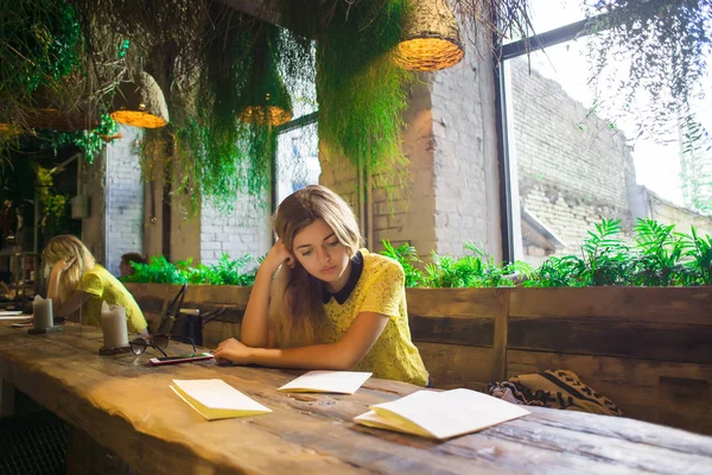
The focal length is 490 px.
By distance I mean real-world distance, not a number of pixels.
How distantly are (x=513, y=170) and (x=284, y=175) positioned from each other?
5.68 feet

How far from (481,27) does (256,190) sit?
1543mm

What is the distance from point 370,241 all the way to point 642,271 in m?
1.89

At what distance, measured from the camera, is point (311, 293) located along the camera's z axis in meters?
1.60

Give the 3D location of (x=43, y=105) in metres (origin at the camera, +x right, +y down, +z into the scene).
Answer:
(-1.41, -0.60, 2.23)

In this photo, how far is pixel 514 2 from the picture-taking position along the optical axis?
51.4 inches

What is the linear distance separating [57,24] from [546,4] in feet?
5.23

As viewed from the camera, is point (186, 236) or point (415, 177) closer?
point (415, 177)

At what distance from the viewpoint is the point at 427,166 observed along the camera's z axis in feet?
10.1

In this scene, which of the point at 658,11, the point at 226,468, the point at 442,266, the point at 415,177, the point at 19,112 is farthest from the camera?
the point at 415,177

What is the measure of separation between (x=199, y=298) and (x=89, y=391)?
6.99 ft

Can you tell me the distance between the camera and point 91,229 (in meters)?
6.68

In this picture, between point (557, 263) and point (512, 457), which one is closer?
point (512, 457)

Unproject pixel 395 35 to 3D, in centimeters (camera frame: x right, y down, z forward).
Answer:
(15, -78, 191)

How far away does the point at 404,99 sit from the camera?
216 centimetres

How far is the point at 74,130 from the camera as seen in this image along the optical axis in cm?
290

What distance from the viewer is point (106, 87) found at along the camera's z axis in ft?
7.04

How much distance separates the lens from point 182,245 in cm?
584

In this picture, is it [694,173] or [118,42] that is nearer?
[118,42]

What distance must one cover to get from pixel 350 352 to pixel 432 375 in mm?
674

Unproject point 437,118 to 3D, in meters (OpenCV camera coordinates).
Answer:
(0.52, -0.76, 3.15)

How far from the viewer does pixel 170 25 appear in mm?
1761

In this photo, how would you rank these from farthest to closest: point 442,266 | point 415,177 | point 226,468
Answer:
point 415,177 → point 442,266 → point 226,468
